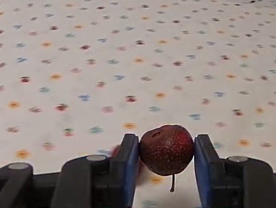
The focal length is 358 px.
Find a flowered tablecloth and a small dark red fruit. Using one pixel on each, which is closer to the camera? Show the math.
Flowered tablecloth: at (77, 74), depth ≈ 29.2 cm
Small dark red fruit: at (166, 146), depth ≈ 15.0 cm
Compare the depths: 15.0 < 29.2
Closer: small dark red fruit
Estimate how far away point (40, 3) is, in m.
0.383
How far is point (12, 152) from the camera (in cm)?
21.0
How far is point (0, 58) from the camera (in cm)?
28.7
